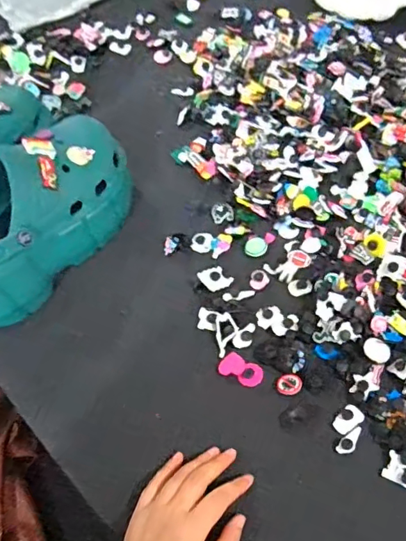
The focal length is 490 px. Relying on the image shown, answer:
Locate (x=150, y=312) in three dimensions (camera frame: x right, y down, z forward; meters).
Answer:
(-0.056, 0.052, 0.572)

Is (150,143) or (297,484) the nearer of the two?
(297,484)

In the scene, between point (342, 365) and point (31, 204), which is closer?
point (342, 365)

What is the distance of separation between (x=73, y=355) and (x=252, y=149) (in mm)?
338

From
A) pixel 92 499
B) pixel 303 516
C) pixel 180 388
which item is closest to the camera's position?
pixel 303 516

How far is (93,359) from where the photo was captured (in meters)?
0.55

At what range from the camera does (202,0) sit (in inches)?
36.65

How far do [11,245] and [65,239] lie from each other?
0.06m

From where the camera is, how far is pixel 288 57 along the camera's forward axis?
733 mm

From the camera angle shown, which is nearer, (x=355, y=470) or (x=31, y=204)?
(x=355, y=470)

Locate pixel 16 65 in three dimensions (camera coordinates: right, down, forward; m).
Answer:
(-0.260, -0.281, 0.875)

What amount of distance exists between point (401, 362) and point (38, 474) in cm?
61.7

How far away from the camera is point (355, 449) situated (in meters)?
0.42

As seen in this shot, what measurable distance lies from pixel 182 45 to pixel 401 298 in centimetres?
54.8

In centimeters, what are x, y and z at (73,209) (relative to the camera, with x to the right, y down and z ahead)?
(-13.3, -5.6, 59.2)

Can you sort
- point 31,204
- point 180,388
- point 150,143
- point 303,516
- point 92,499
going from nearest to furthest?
point 303,516
point 92,499
point 180,388
point 31,204
point 150,143

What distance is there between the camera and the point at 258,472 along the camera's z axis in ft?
1.42

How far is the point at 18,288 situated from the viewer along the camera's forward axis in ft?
1.86

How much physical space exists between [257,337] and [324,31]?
484 mm

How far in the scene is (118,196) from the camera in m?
0.63

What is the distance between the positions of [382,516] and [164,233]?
0.41 m

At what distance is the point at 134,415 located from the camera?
1.633ft

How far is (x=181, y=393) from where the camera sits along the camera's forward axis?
1.643 feet
